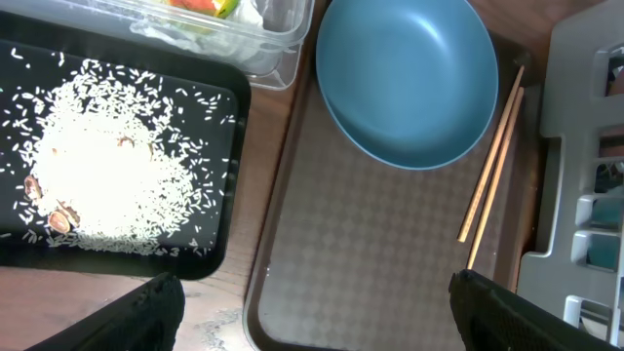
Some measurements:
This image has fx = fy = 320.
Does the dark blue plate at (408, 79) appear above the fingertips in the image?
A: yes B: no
A: yes
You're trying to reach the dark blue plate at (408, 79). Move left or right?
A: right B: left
A: right
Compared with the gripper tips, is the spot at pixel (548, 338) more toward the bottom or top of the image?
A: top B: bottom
B: bottom
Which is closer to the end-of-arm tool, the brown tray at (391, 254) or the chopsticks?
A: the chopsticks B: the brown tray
B: the brown tray
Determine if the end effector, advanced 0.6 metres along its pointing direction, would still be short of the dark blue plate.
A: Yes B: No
B: No
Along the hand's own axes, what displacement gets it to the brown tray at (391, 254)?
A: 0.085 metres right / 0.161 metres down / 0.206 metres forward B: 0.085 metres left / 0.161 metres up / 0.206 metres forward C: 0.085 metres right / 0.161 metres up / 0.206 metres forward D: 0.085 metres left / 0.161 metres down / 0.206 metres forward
A: 0.085 metres right / 0.161 metres down / 0.206 metres forward
